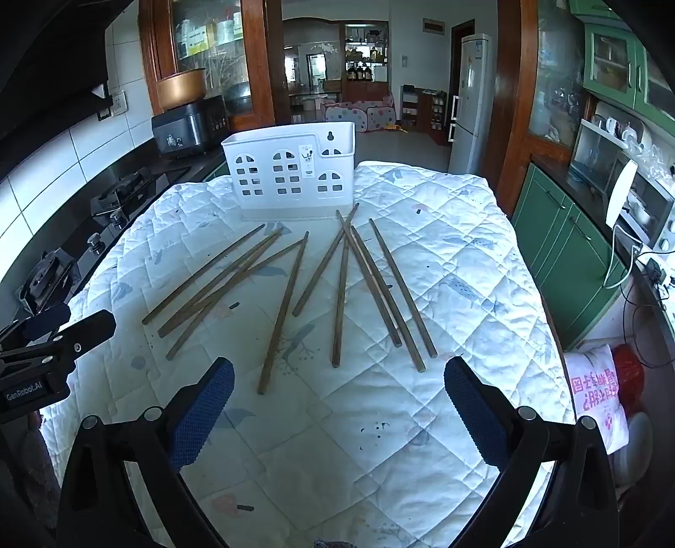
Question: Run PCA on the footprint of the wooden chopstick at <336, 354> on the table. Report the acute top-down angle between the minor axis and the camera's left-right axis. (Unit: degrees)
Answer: 6°

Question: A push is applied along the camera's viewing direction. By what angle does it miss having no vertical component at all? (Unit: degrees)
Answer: 45°

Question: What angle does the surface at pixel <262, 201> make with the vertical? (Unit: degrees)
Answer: 3°

